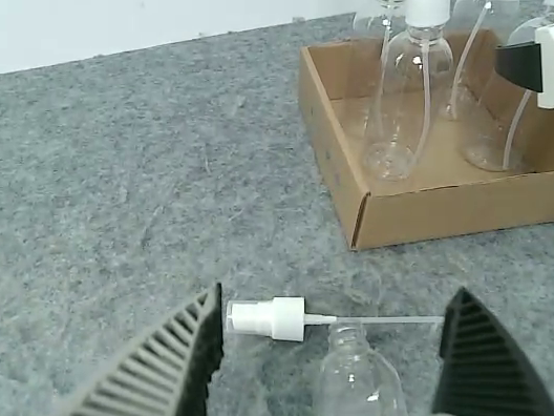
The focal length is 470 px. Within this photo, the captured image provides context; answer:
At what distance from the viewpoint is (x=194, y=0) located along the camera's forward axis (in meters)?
0.534

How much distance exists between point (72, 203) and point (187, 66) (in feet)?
0.649

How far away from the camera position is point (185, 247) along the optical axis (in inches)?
13.05

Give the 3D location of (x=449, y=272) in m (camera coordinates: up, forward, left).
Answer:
(-0.042, 0.307, -0.112)

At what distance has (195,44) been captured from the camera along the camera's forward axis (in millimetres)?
513

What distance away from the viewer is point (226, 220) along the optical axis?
34.8 centimetres

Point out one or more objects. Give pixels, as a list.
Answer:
- loose bottle (360,399)

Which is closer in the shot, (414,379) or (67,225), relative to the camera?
(414,379)

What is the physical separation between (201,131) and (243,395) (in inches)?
9.46

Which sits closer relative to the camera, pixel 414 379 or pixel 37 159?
pixel 414 379

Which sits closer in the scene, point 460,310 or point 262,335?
point 460,310

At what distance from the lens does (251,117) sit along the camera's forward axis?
0.433 metres

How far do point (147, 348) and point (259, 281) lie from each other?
0.213 metres

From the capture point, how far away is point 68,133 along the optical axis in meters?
0.418

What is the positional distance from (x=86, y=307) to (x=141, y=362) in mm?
234

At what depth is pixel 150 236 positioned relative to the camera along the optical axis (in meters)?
0.339

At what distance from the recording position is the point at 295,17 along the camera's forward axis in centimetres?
57.2

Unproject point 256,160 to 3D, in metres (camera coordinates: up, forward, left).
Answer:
(0.040, 0.393, 0.017)
